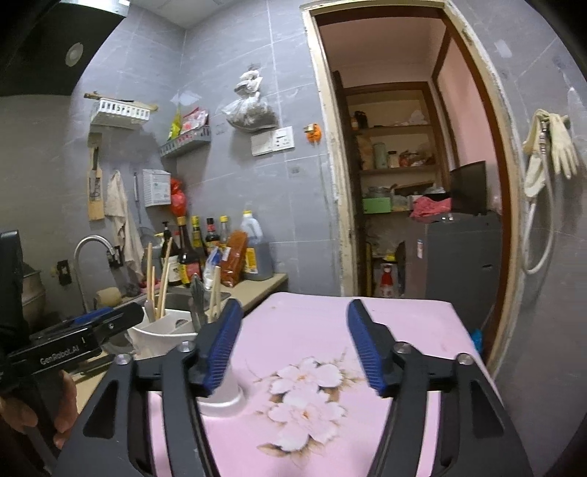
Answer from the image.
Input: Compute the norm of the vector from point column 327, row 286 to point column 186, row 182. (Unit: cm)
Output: Approx. 80.6 cm.
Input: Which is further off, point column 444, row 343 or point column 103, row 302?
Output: Point column 103, row 302.
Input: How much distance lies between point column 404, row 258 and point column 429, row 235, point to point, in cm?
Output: Approx. 58.9 cm.
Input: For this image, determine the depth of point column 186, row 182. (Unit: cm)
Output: Approx. 98.0 cm.
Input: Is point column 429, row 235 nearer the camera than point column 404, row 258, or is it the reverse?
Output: Point column 429, row 235.
